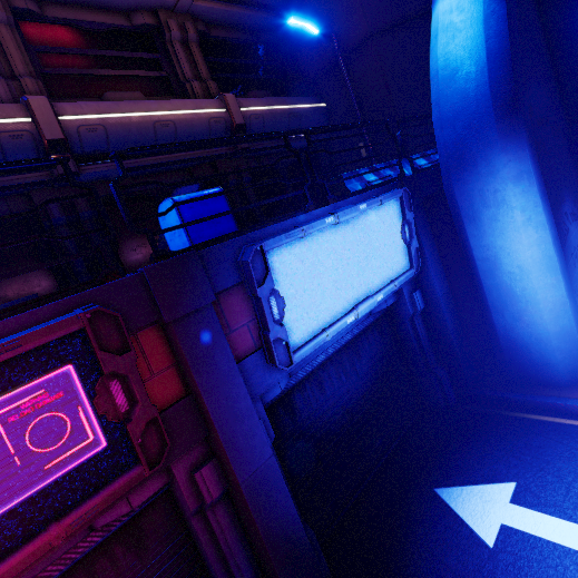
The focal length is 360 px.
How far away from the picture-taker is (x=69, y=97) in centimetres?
912

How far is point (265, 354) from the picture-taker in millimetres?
4352

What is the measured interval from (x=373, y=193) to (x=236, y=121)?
21.3ft

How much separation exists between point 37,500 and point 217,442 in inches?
63.0

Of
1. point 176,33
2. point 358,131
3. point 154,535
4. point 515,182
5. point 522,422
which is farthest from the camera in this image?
point 358,131

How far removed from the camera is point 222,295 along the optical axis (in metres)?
4.39

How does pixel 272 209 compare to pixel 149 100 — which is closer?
pixel 149 100

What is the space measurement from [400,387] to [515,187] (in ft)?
14.4

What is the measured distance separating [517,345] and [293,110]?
33.6ft

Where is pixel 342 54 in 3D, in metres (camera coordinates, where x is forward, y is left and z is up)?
(12.40, -1.95, 8.56)

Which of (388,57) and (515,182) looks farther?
(388,57)

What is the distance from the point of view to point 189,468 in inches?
160

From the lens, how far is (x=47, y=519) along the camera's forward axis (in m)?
2.87

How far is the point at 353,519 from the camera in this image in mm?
5947

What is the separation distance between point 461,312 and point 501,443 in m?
3.04

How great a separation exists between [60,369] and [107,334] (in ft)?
1.29

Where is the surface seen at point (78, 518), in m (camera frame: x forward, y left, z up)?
(2.95, 1.64, -1.78)

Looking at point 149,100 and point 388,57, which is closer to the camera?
point 149,100

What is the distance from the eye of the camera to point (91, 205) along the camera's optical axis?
28.8 feet

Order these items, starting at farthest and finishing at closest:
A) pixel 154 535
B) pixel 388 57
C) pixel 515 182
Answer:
pixel 388 57 → pixel 515 182 → pixel 154 535

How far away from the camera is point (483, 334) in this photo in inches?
353

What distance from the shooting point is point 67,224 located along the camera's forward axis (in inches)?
337

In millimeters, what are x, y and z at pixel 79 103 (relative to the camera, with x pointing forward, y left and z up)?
(8234, 4877, 4356)
